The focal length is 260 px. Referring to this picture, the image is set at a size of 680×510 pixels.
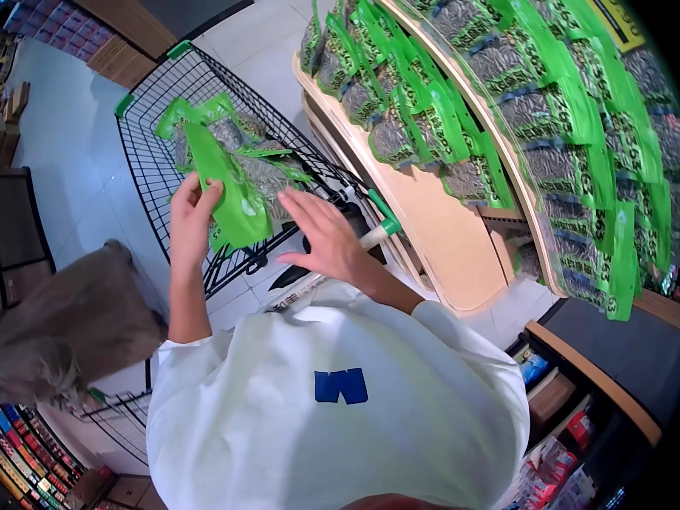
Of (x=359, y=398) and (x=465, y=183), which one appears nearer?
(x=359, y=398)

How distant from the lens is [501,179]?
49.0 cm

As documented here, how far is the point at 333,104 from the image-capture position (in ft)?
2.154

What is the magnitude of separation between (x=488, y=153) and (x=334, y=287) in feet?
1.491

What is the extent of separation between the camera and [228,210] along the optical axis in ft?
0.953

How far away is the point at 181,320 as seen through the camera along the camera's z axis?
0.299m

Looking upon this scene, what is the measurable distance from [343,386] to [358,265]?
165 millimetres

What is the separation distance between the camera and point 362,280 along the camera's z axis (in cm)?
35.9

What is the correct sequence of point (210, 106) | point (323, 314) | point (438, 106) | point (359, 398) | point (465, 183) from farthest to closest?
point (210, 106) → point (465, 183) → point (438, 106) → point (323, 314) → point (359, 398)

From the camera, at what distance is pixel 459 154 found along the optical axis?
49.9 cm

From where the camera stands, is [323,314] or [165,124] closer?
[323,314]

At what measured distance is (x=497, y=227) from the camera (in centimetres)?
72.1

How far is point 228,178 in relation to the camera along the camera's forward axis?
0.290 metres

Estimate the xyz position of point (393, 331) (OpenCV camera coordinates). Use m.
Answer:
(0.067, 0.094, 0.311)

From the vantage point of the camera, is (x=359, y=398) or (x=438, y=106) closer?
(x=359, y=398)

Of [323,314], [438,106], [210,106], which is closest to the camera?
[323,314]

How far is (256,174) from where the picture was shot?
0.351 m

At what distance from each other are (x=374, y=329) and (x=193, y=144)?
0.319m

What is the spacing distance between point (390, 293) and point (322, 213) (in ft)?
0.491

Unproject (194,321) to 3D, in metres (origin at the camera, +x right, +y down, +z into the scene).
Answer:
(-0.199, 0.095, 0.315)

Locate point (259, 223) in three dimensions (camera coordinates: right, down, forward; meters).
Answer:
(-0.098, -0.038, 0.309)

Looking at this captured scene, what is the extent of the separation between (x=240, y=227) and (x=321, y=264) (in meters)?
0.118

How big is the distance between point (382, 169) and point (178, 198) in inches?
22.31
